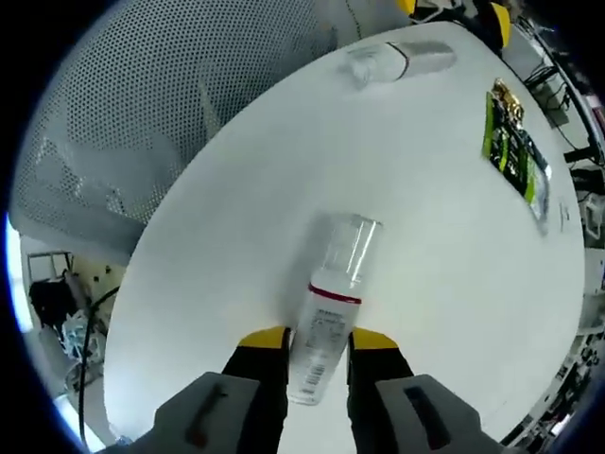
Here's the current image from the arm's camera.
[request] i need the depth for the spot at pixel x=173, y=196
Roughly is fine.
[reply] approx. 12 centimetres
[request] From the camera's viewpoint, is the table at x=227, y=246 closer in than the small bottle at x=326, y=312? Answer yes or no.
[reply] no
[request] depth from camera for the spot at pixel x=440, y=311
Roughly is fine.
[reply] approx. 12 centimetres
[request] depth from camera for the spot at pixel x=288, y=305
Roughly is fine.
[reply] approx. 12 centimetres
